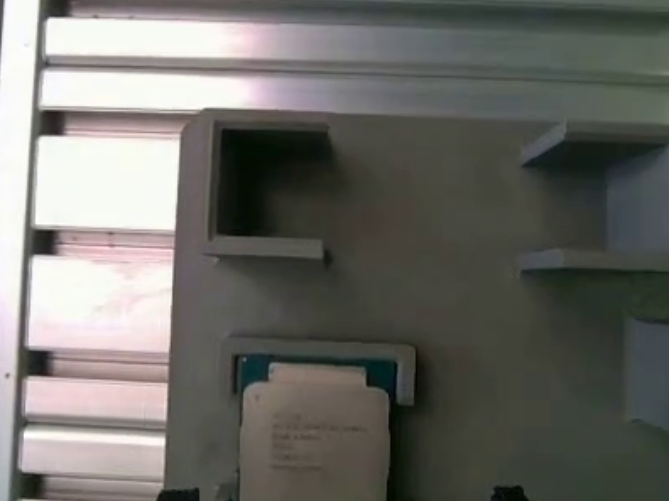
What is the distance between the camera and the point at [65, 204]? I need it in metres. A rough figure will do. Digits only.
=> 0.22
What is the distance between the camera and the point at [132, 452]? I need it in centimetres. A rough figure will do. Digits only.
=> 22
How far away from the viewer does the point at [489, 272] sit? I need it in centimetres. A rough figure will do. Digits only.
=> 21
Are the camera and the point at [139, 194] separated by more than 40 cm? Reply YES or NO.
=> NO.
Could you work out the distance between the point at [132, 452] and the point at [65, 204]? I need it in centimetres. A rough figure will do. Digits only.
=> 8
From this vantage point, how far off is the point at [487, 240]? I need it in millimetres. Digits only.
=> 212
